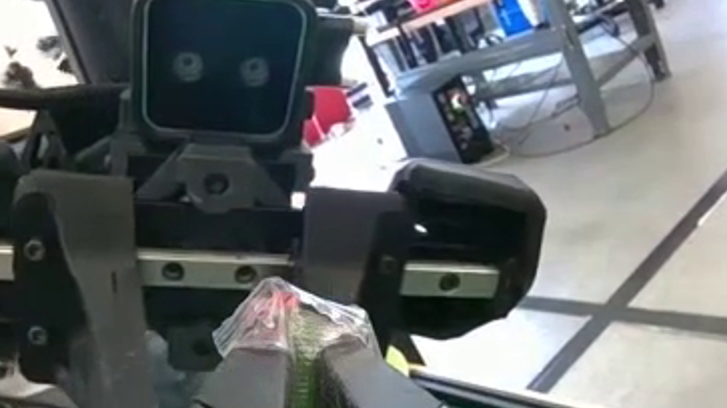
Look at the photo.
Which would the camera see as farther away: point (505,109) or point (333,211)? point (505,109)
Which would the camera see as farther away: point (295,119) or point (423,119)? point (423,119)
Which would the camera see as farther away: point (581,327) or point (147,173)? point (581,327)
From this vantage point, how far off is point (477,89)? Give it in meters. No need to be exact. 4.0
